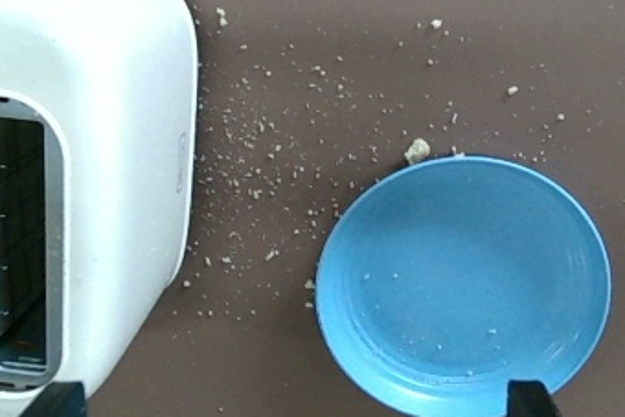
How much more forward travel do the fingers need to be level with the toaster @ (57, 63)?
0.145 m

Straight-line distance, gripper fingertips to the blue plate @ (467, 276)?
0.343 m

To get my fingers lined up with the toaster @ (57, 63), which way and how far do I move sideways?
0.112 m to the left

The toaster @ (57, 63): how far above or below the gripper axis, as the wrist camera sees it?
0.077 m up

